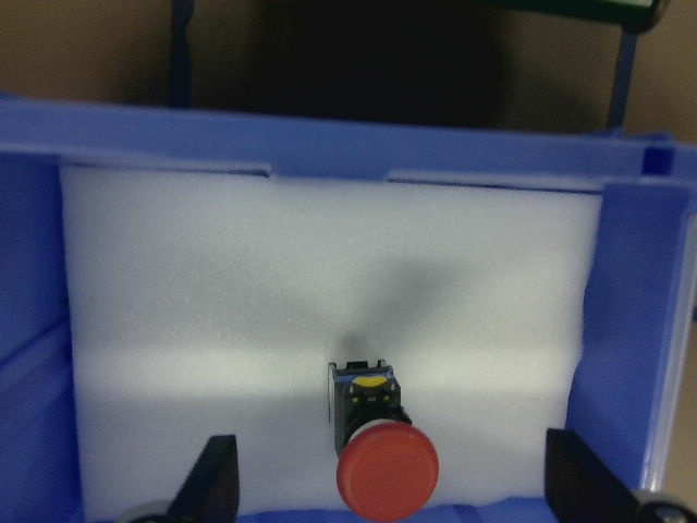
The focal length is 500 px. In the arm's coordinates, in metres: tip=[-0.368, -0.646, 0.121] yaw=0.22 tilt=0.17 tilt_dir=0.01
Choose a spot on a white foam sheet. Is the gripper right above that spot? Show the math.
White foam sheet: pixel (219, 288)
Going straight down, the gripper lands at: (356, 380)
Offset right in the picture ≈ -0.059 m
Offset up in the picture ≈ 0.037 m
Picture right, in the arm's axes = (cos(yaw), sin(yaw)) = (cos(0.22), sin(0.22)) = (0.976, 0.218)
Picture up, in the arm's axes = (-sin(yaw), cos(yaw)) = (-0.218, 0.976)
Move = offset right × picture right + offset up × picture up = -0.059 × (0.976, 0.218) + 0.037 × (-0.218, 0.976) = (-0.066, 0.023) m
Goal = tip + move = (-0.368, -0.646) + (-0.066, 0.023) = (-0.434, -0.623) m
Length of the move = √((-0.066)² + 0.023²) = 0.070 m
Lined up (within 0.02 m)? 0.070 ≥ 0.02, so no
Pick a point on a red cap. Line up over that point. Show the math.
Red cap: pixel (388, 463)
Going straight down, the gripper lands at: (356, 380)
Offset right in the picture ≈ 0.006 m
Offset up in the picture ≈ -0.017 m
Picture right, in the arm's axes = (cos(yaw), sin(yaw)) = (cos(0.22), sin(0.22)) = (0.976, 0.218)
Picture up, in the arm's axes = (-sin(yaw), cos(yaw)) = (-0.218, 0.976)
Move = offset right × picture right + offset up × picture up = 0.006 × (0.976, 0.218) + (-0.017) × (-0.218, 0.976) = (0.010, -0.015) m
Goal = tip + move = (-0.368, -0.646) + (0.010, -0.015) = (-0.358, -0.661) m
Length of the move = √(0.010² + (-0.015)²) = 0.018 m
Lined up before the move (within 0.02 m)? 0.018 < 0.02, so yes
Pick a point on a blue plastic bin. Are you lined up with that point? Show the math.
Blue plastic bin: pixel (623, 397)
Going straight down, the gripper lands at: (356, 380)
Offset right in the picture ≈ 0.133 m
Offset up in the picture ≈ -0.019 m
Picture right, in the arm's axes = (cos(yaw), sin(yaw)) = (cos(0.22), sin(0.22)) = (0.976, 0.218)
Picture up, in the arm's axes = (-sin(yaw), cos(yaw)) = (-0.218, 0.976)
Move = offset right × picture right + offset up × picture up = 0.133 × (0.976, 0.218) + (-0.019) × (-0.218, 0.976) = (0.134, 0.010) m
Goal = tip + move = (-0.368, -0.646) + (0.134, 0.010) = (-0.234, -0.636) m
Length of the move = √(0.134² + 0.010²) = 0.134 m
Lined up (within 0.02 m)? 0.134 ≥ 0.02, so no
